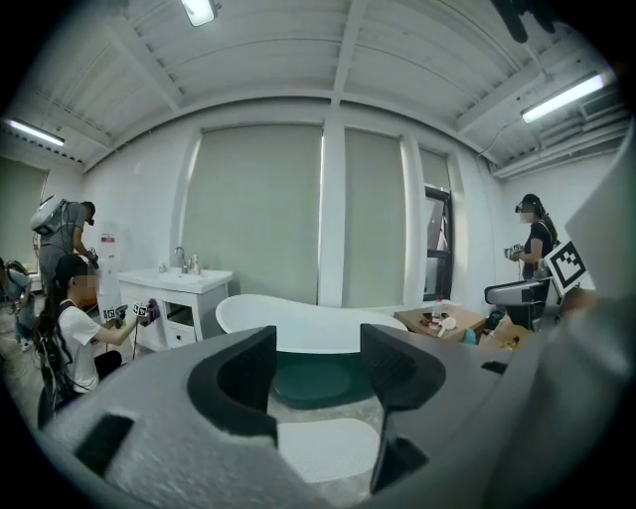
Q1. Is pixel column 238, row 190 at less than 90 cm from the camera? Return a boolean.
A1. false

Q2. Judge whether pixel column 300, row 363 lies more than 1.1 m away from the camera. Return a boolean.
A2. false

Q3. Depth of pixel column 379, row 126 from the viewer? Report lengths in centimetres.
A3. approx. 146.5 cm

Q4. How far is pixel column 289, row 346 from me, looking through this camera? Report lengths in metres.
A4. approx. 1.119 m

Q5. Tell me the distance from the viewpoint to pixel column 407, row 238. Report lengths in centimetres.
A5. approx. 159.1 cm

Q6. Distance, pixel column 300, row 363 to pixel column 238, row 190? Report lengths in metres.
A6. approx. 1.651 m

